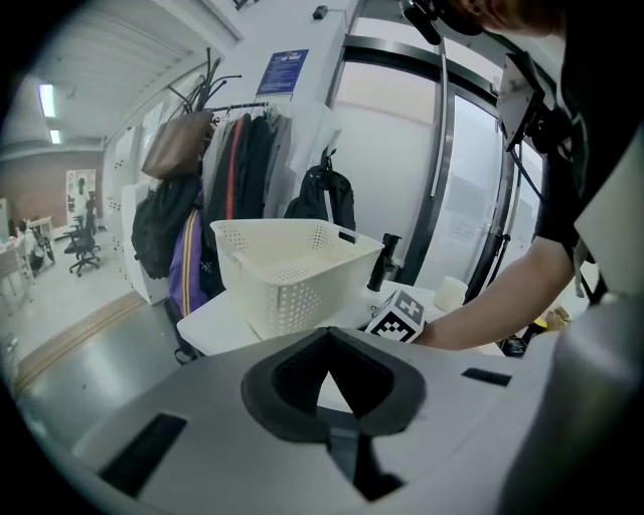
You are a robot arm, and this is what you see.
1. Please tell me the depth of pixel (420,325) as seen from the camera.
I'd estimate 0.186m.
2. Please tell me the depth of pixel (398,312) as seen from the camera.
I'd estimate 0.198m.
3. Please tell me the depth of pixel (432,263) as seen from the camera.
I'd estimate 1.158m.
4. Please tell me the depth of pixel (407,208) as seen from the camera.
I'd estimate 1.091m.
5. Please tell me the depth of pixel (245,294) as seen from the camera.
I'd estimate 0.204m.
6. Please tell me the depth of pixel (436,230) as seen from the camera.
I'd estimate 1.082m.
